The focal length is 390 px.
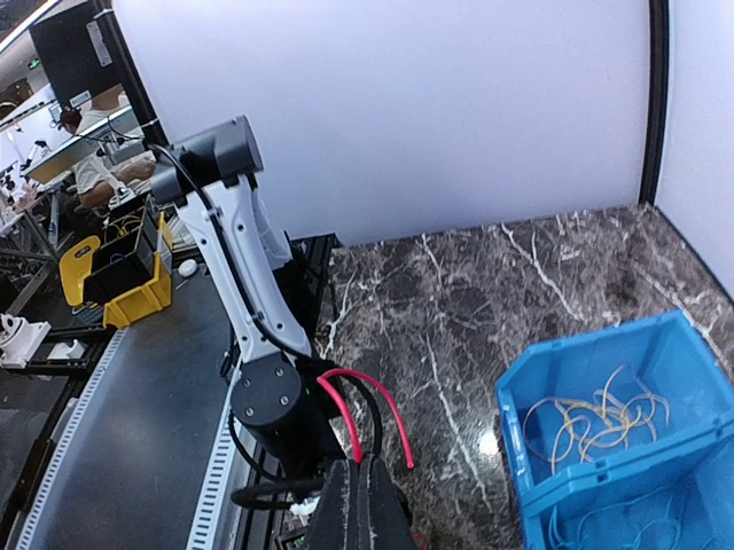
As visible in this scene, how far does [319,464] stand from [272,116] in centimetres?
61.5

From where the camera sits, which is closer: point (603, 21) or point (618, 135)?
point (603, 21)

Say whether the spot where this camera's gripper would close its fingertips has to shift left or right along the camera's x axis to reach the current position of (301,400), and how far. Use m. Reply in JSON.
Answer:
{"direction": "left", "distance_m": 0.038}

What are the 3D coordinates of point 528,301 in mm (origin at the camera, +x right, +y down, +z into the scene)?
(269, 40, 575)

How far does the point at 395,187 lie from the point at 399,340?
33.4cm

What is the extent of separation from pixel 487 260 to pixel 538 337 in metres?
0.192

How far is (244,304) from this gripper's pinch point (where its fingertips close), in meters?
0.255

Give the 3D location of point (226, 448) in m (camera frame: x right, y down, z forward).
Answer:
(-0.183, 0.243, 0.497)

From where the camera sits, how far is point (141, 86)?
63.6 cm

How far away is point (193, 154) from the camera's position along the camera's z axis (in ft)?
1.091

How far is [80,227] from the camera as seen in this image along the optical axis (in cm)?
302.7

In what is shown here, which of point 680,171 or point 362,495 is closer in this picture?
point 362,495

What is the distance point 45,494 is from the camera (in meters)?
0.463

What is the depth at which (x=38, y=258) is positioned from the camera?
105.13 inches

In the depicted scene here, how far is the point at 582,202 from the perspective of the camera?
0.757 metres

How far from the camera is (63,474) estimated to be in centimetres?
49.4

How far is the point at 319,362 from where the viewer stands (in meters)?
0.357

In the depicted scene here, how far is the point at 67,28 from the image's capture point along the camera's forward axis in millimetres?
572

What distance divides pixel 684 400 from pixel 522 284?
325 millimetres

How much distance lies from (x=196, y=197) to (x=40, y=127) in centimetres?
433.0

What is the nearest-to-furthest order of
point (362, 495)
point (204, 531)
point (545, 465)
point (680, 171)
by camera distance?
point (362, 495), point (545, 465), point (204, 531), point (680, 171)

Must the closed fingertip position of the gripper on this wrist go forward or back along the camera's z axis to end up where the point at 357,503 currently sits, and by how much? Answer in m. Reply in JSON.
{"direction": "back", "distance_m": 0.022}

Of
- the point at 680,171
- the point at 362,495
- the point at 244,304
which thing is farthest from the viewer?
the point at 680,171

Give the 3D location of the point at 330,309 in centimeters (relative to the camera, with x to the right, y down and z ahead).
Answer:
(-4.4, 5.8, 67.3)

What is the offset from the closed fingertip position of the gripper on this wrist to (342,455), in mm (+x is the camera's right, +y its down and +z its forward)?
(-12, 96, 208)

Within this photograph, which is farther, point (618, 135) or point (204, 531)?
point (618, 135)

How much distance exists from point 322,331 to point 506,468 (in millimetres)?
358
